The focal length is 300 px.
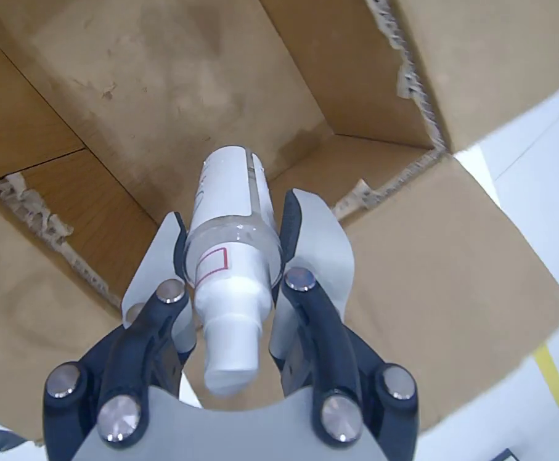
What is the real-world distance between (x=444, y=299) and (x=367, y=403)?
141mm

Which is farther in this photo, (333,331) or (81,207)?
(81,207)

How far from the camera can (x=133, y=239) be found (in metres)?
0.255

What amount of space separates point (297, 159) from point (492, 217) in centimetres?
19.3

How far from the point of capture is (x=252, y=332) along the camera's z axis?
0.086 meters

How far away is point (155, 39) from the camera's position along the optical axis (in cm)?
24.7

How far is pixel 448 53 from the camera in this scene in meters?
0.169

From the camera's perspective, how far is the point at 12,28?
0.690 feet

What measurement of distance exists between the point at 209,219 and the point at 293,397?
0.204 feet

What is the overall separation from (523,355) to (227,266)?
19.7cm

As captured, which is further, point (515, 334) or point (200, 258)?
point (515, 334)

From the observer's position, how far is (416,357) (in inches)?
7.66

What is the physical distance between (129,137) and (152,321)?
0.259 m

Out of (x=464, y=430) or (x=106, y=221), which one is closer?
(x=106, y=221)

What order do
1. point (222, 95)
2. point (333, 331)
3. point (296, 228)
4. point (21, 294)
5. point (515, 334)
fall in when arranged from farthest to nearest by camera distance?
1. point (222, 95)
2. point (515, 334)
3. point (21, 294)
4. point (296, 228)
5. point (333, 331)

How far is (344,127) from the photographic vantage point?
0.300 metres

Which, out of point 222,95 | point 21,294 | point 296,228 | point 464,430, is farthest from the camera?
point 464,430

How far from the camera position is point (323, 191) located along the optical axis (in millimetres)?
250

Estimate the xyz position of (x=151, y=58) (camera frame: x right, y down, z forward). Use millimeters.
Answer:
(-122, -161, 254)

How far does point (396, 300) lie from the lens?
196 millimetres

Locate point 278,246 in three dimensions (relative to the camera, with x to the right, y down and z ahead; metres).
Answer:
(-0.001, 0.006, 0.106)

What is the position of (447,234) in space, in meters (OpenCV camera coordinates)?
(0.103, 0.003, 0.196)

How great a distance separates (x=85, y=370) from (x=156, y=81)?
0.273m
